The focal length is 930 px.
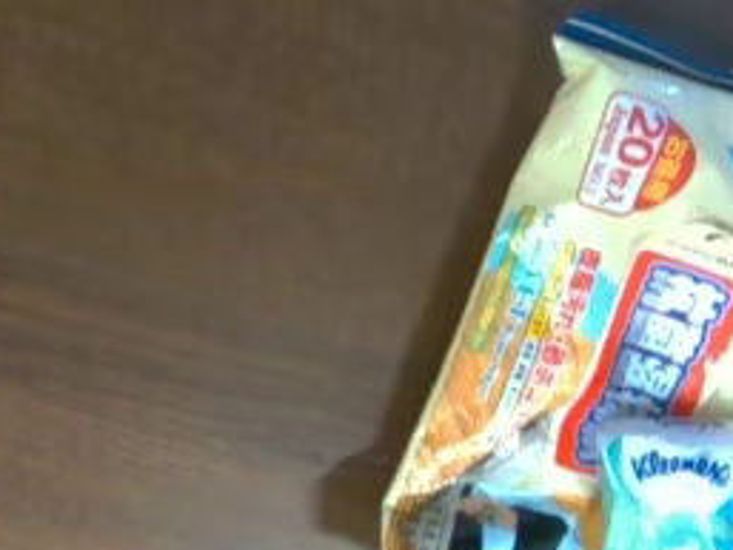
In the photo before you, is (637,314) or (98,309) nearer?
(98,309)

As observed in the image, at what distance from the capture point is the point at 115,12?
304 millimetres

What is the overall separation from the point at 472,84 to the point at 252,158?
0.084 metres

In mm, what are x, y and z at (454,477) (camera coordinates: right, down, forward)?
(31, 74, 349)

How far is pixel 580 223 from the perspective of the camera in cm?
34.3

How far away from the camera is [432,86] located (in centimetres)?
34.2

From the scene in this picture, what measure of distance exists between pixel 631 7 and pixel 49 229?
0.225 m

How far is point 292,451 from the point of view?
343 millimetres

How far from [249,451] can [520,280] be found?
115 millimetres

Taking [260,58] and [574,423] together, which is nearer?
[260,58]

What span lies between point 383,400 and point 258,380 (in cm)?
4.9

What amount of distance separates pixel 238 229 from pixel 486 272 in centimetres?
9.1

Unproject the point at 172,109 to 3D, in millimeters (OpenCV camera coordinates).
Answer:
(-67, -57, 314)

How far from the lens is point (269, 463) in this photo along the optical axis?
1.119ft

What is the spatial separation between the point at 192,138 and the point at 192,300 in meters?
0.057

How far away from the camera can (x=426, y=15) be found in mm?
339

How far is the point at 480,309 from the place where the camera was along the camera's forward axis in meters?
0.347

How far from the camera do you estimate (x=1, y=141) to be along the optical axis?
297mm

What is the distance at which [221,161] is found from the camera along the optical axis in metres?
0.321

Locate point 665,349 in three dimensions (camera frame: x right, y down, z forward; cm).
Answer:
(10.4, 2.7, 35.3)

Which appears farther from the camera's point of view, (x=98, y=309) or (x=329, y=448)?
(x=329, y=448)
